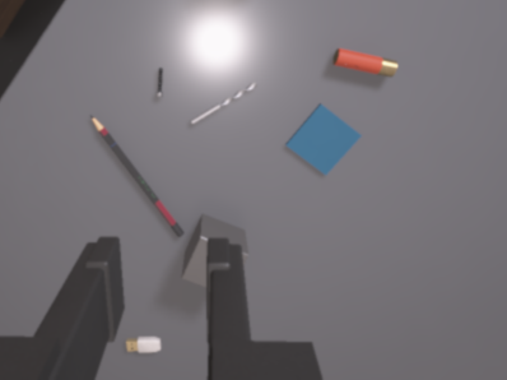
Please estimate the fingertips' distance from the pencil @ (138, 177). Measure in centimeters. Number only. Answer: 26.3
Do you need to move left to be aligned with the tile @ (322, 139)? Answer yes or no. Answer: no
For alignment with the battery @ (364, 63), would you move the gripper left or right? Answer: right
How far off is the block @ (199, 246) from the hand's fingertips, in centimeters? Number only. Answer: 24.0
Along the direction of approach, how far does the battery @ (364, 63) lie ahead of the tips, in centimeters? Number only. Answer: 24.2
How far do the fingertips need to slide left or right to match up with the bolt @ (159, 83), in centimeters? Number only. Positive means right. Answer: -3.5
